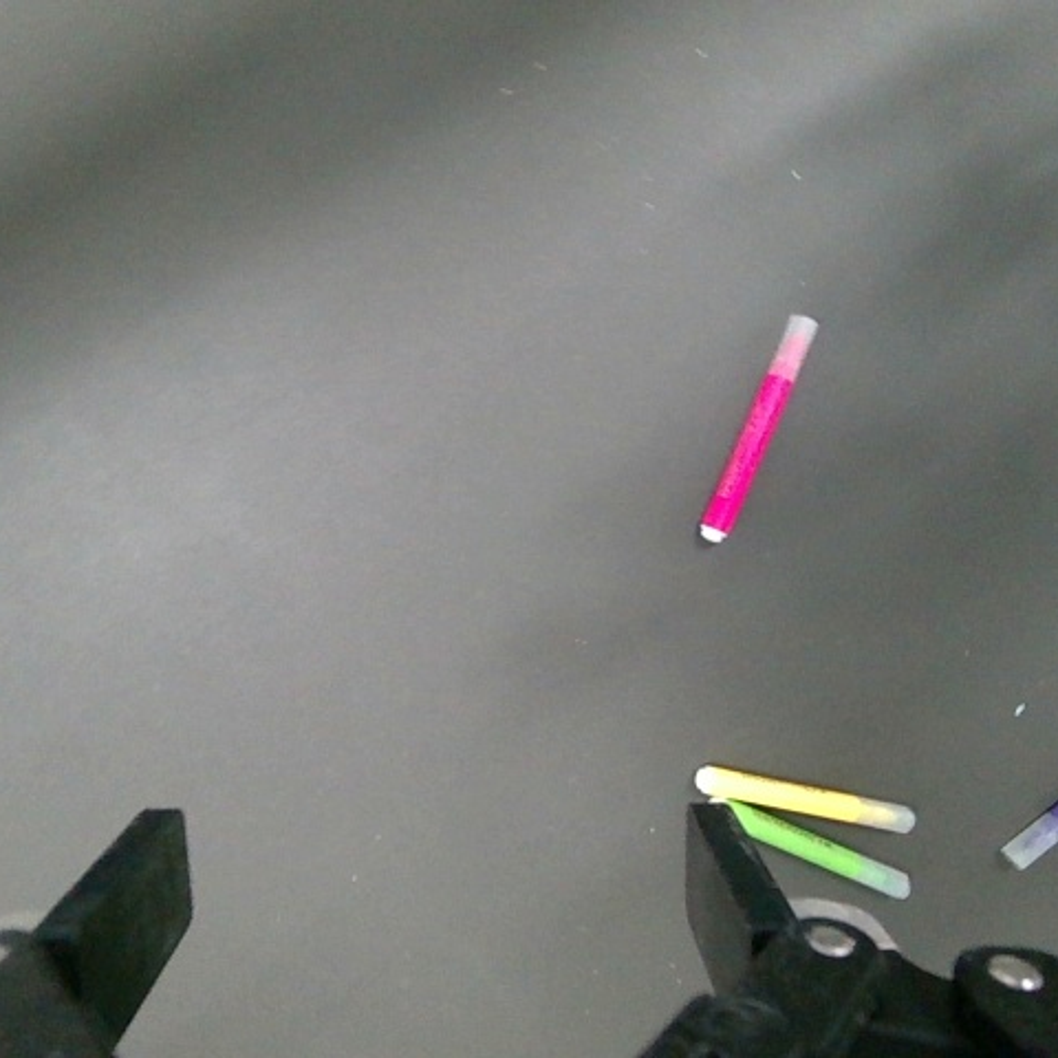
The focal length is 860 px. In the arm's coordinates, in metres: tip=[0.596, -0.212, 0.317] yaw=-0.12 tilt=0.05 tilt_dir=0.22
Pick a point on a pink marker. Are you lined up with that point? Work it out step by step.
Pink marker: pixel (768, 406)
Spot straight below the gripper: (448, 609)
Gap right in the picture ≈ 0.182 m
Gap up in the picture ≈ 0.111 m
Picture right, in the arm's axes = (cos(yaw), sin(yaw)) = (cos(-0.12), sin(-0.12)) = (0.993, -0.120)
Picture up, in the arm's axes = (-sin(yaw), cos(yaw)) = (0.120, 0.993)
Move = gap right × picture right + gap up × picture up = 0.182 × (0.993, -0.120) + 0.111 × (0.120, 0.993) = (0.194, 0.088) m
Goal = tip + move = (0.596, -0.212) + (0.194, 0.088) = (0.790, -0.124) m
Length of the move = √(0.194² + 0.088²) = 0.213 m
Lined up (within 0.02 m)? 0.213 ≥ 0.02, so no
